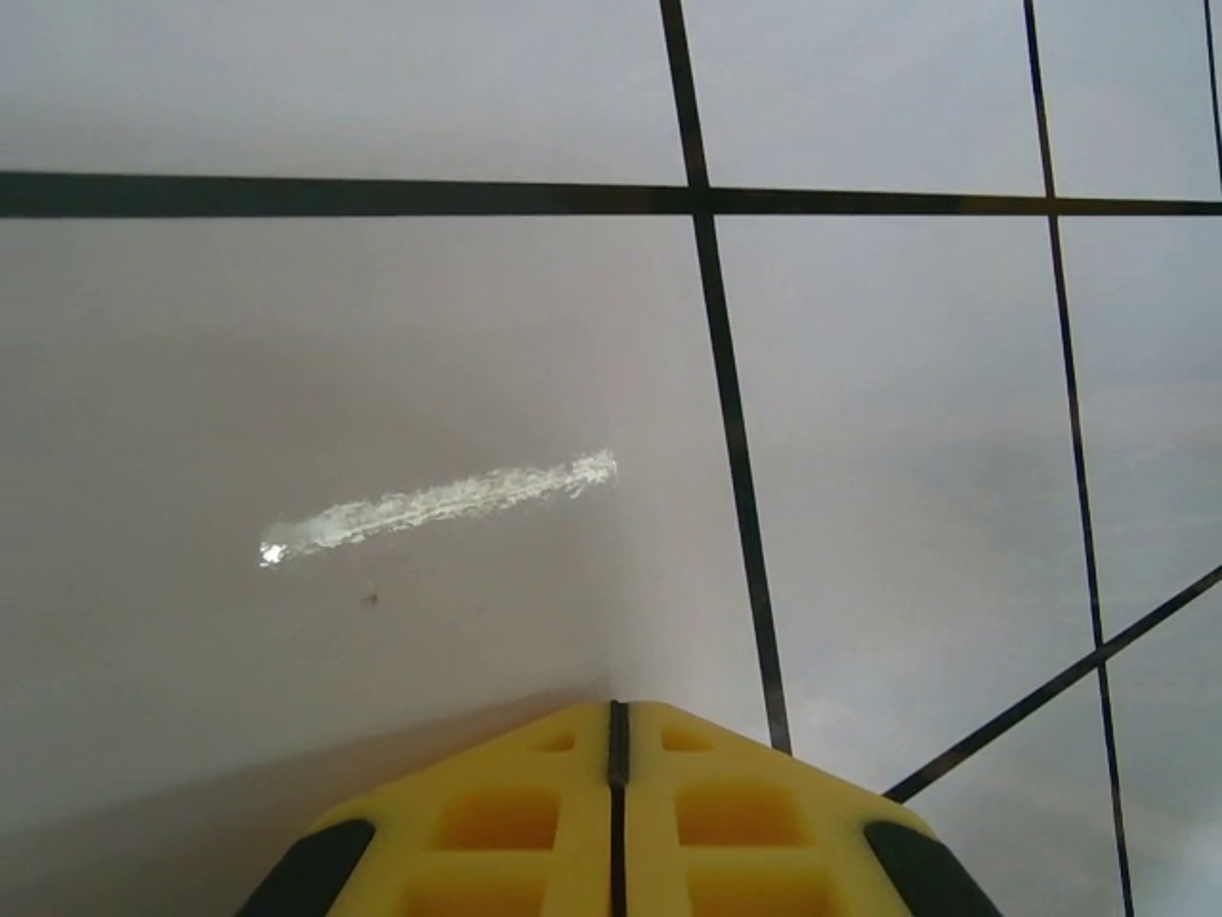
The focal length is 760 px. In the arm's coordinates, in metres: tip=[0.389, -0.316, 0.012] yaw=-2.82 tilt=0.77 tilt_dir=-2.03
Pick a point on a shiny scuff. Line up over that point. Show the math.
Shiny scuff: pixel (440, 507)
Where the gripper would land: (603, 731)
Gap right in the picture ≈ -0.023 m
Gap up in the picture ≈ 0.029 m
Picture right, in the arm's axes = (cos(yaw), sin(yaw)) = (cos(-2.82), sin(-2.82)) = (-0.949, -0.316)
Picture up, in the arm's axes = (-sin(yaw), cos(yaw)) = (0.316, -0.949)
Move = gap right × picture right + gap up × picture up = -0.023 × (-0.949, -0.316) + 0.029 × (0.316, -0.949) = (0.031, -0.020) m
Goal = tip + move = (0.389, -0.316) + (0.031, -0.020) = (0.420, -0.336) m
Length of the move = √(0.031² + (-0.020)²) = 0.037 m
Lined up before the move (within 0.02 m)? 0.037 ≥ 0.02, so no
